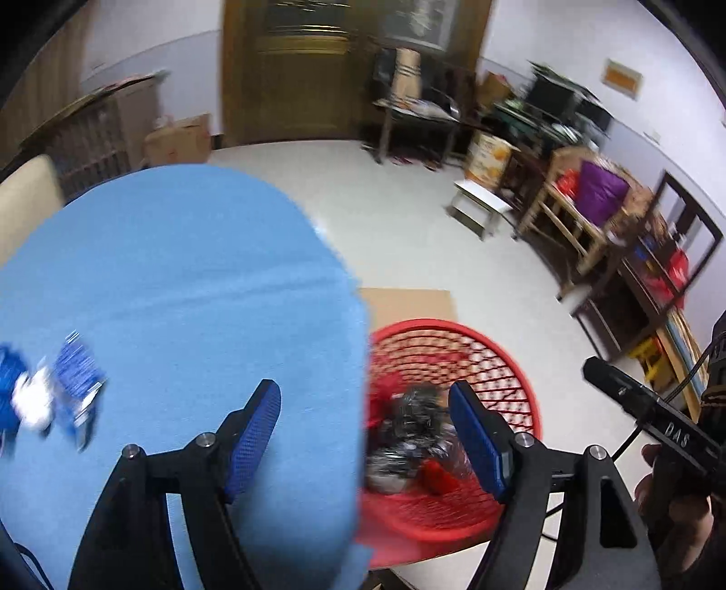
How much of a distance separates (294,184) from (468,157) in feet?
5.061

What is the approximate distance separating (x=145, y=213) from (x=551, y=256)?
2067 mm

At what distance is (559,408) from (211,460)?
4.004 ft

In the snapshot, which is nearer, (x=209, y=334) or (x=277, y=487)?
(x=277, y=487)

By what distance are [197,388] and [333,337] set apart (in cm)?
12.0

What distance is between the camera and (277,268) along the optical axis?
0.270 metres

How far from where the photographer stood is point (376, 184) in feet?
5.618

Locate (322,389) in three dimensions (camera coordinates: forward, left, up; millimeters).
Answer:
(200, 28, -58)

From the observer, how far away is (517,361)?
0.991 meters

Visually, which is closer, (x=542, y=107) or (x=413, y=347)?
(x=413, y=347)

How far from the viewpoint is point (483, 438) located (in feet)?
0.248

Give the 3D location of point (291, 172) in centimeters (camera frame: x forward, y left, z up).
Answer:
(170.6, 47.3, 95.3)

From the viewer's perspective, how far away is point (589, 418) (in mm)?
840

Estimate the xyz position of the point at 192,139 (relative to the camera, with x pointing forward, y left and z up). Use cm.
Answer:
(144.6, 120.1, 122.9)

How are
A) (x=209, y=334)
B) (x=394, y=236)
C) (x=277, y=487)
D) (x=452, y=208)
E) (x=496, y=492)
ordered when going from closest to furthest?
(x=496, y=492)
(x=277, y=487)
(x=209, y=334)
(x=394, y=236)
(x=452, y=208)

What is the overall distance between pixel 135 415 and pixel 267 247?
0.711 ft

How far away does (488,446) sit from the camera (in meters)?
0.071

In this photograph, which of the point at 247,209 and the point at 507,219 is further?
the point at 507,219

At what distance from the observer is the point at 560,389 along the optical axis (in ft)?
3.028

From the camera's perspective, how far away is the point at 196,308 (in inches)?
8.93

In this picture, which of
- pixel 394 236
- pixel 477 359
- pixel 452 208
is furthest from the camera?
pixel 452 208

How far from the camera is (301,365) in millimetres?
210

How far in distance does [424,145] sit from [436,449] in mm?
2752
